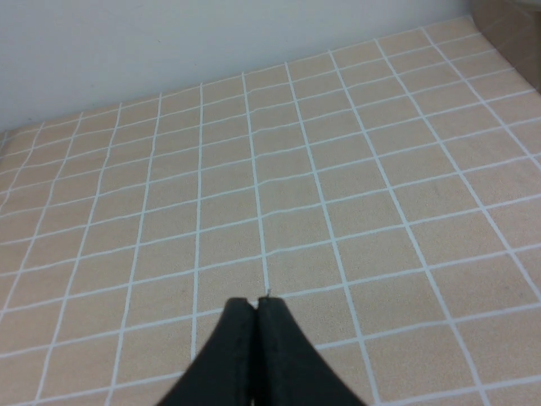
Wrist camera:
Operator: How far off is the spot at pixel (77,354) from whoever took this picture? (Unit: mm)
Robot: 309
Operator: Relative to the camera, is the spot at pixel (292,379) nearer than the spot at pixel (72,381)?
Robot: Yes.
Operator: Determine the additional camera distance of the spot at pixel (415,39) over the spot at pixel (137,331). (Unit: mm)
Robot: 210
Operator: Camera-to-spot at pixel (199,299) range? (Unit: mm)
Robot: 323
